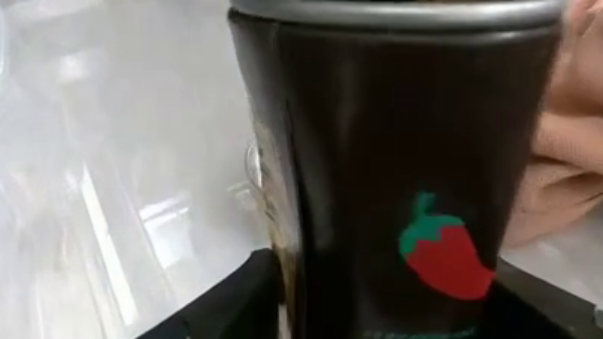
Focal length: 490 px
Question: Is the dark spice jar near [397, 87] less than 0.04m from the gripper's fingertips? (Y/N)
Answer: N

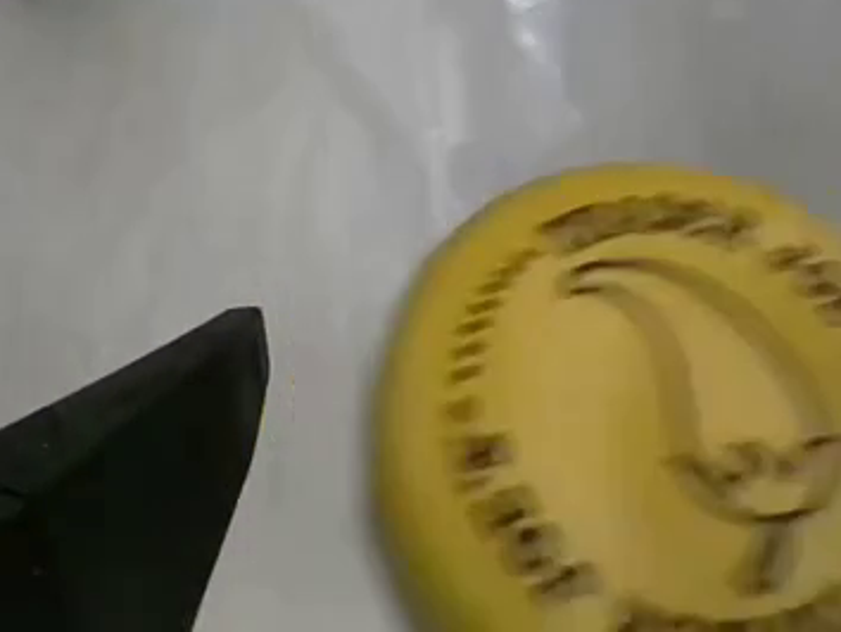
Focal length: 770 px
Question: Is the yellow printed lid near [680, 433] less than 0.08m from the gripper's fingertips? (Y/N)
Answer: Y

